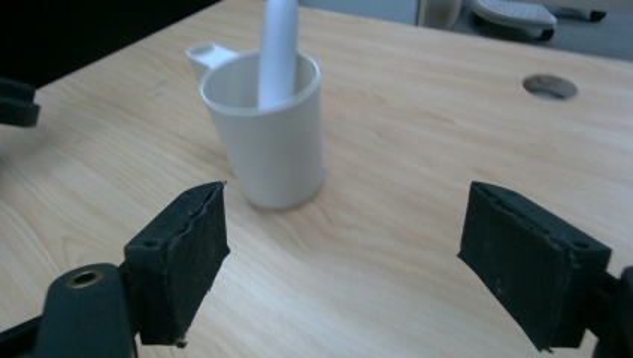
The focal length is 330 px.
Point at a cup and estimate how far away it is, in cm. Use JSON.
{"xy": [270, 137], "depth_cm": 20.6}
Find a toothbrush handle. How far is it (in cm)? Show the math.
Pixel: (276, 48)
Edges: (261, 54), (296, 55)
Size in pixels = √((296 − 261)² + (55 − 54)²) = 35 px
Physical size ≈ 2.3 cm
Distance from the camera = focal length × physical size ÷ size in pixels = 330 × 2.3 ÷ 35 = 21.7 cm
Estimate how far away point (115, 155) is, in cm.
31.9
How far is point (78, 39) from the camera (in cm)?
82.8
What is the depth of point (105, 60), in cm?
47.4
